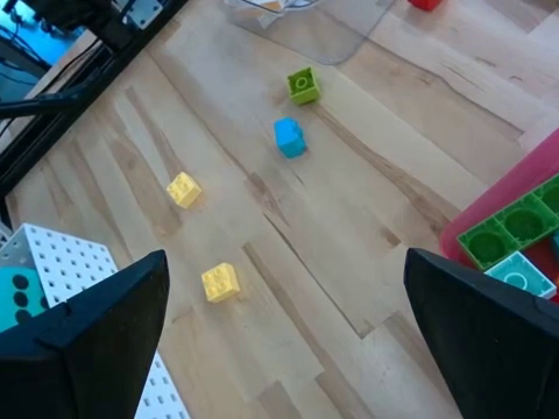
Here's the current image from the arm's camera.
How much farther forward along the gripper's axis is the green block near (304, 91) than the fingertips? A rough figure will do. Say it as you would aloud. Three hundred fifty-two millimetres.
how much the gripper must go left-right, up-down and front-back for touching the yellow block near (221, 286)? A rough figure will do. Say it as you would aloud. Fifty-two millimetres left; one hundred sixty-four millimetres down; two hundred fifty-one millimetres forward.
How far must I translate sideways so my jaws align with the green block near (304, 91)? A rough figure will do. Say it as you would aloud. Thirty-nine millimetres right.
